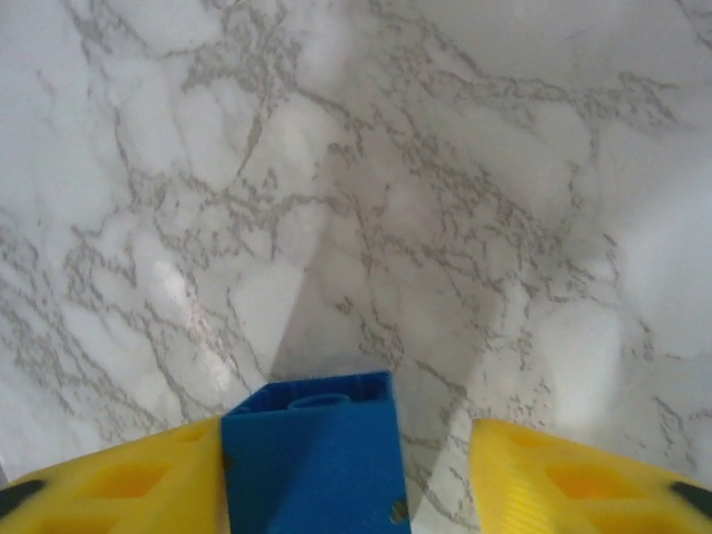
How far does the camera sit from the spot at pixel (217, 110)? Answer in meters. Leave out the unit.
0.11
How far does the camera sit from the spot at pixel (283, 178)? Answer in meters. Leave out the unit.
0.11
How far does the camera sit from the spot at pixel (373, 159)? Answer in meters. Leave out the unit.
0.11
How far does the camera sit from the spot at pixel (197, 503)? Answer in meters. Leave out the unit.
0.07
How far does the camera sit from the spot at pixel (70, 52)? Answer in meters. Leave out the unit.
0.12
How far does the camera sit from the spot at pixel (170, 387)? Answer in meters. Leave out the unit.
0.11
